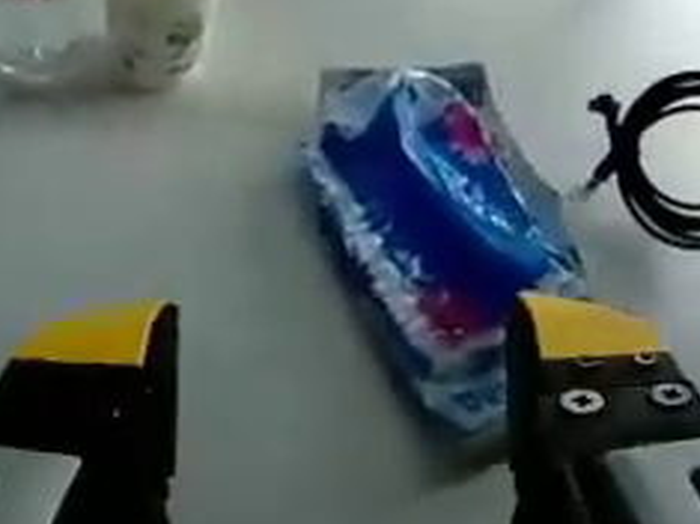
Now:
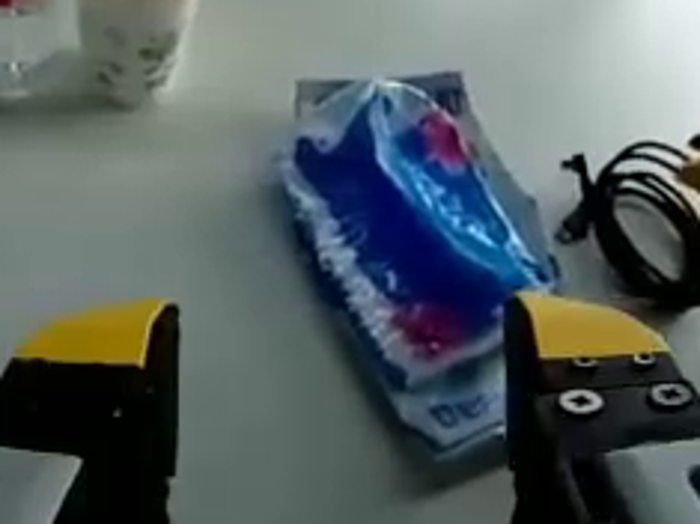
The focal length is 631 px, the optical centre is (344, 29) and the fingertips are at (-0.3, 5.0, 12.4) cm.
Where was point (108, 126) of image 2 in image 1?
[133, 112]
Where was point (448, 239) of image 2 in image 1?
[472, 227]
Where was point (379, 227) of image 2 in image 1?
[404, 214]
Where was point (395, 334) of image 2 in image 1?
[421, 320]
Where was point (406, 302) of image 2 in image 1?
[431, 288]
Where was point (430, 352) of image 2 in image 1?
[454, 338]
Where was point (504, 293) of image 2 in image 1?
[520, 285]
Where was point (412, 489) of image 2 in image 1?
[432, 477]
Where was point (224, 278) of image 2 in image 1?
[247, 264]
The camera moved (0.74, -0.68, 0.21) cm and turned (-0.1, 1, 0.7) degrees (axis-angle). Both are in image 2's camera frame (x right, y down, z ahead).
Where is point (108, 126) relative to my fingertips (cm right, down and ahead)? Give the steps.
In image 1: (133, 112)
Lens distortion: too large to triangulate
Depth ≈ 30.4 cm
Right of the camera ≈ -12.1 cm
Down from the camera ≈ 4.9 cm
Offset = (right, down, depth) - fingertips = (-12.1, 4.9, 30.4) - (-0.3, 5.0, 12.4) = (-11.8, -0.1, 18.0) cm
Between the fingers? no
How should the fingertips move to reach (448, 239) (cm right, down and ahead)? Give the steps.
In image 1: (472, 227)
Lens distortion: too large to triangulate
Depth ≈ 25.9 cm
Right of the camera ≈ 4.5 cm
Down from the camera ≈ 9.1 cm
Offset = (right, down, depth) - fingertips = (4.5, 9.1, 25.9) - (-0.3, 5.0, 12.4) = (4.8, 4.1, 13.5) cm
Between the fingers? no
